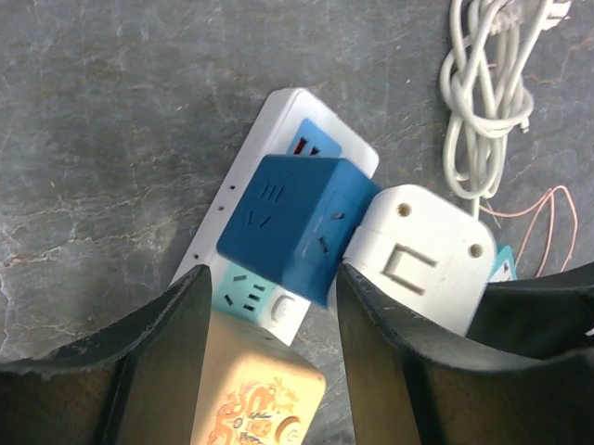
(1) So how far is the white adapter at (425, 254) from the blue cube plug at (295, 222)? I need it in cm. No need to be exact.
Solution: 5 centimetres
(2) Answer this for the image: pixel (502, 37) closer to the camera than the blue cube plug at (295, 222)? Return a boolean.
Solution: false
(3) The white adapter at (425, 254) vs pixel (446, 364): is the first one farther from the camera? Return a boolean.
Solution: true
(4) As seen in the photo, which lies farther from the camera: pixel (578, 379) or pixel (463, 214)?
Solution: pixel (463, 214)
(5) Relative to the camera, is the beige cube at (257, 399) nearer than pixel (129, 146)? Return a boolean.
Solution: true
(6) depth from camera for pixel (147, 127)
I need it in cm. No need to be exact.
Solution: 20 centimetres
